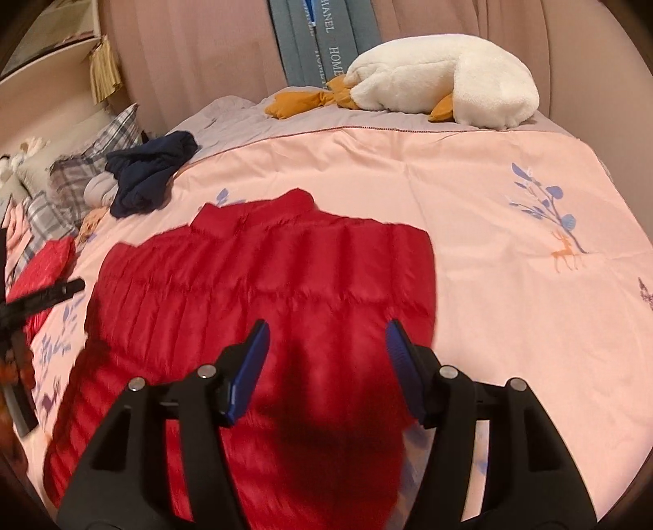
Prompt: Is the distance from the camera to the crumpled navy garment at (x=150, y=175) greater than the distance to the white goose plush at (x=444, y=82)? Write 1 for yes and 0 for no.
Response: 1

Prompt: Tell me: the jacket at (x=285, y=285) or pixel (x=204, y=212), which is nearer the camera?
Response: the jacket at (x=285, y=285)

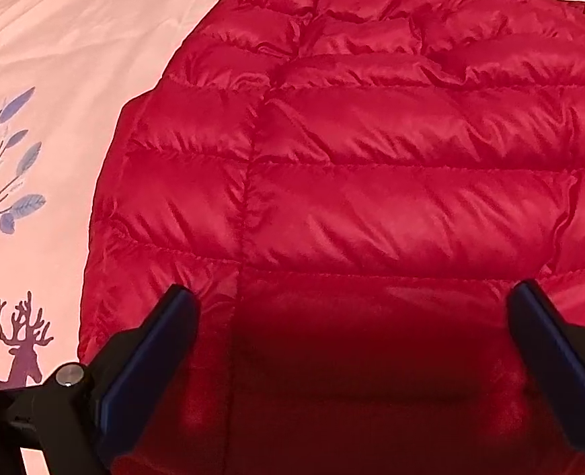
Prompt: Is the distance from the camera to pixel (x=251, y=46) greater than the distance to the red jacket at (x=427, y=168)? Write 1 for yes and 0 for no.
Response: 1

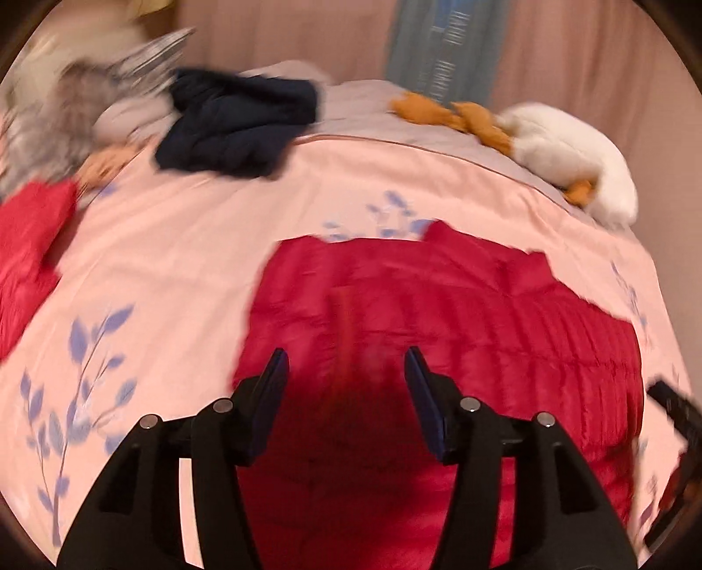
Prompt: Is the distance from the camera to pixel (x=528, y=186) greater than the distance to the pink bedspread at (x=175, y=262)? Write 1 for yes and 0 for no.
Response: 1

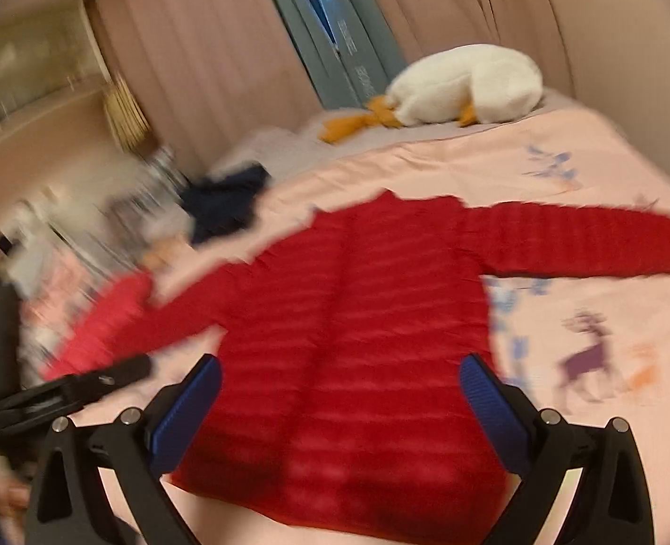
Prompt: Is the distance from the camera to the white plush goose at (x=467, y=90) greater than the distance to pixel (x=212, y=157)? Write 1 for yes and 0 for no.
Response: 0

